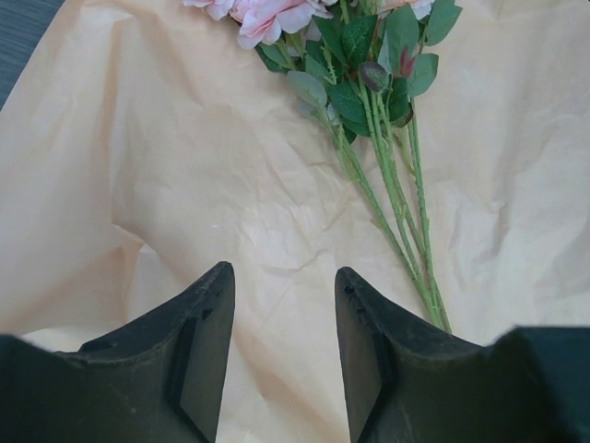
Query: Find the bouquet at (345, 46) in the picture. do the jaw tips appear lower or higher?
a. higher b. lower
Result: b. lower
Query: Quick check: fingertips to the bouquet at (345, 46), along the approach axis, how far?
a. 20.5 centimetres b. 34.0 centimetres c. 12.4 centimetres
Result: a. 20.5 centimetres
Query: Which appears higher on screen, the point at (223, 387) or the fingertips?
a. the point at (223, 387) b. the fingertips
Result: b. the fingertips
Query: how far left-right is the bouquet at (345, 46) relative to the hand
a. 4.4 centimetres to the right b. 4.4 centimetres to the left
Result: a. 4.4 centimetres to the right
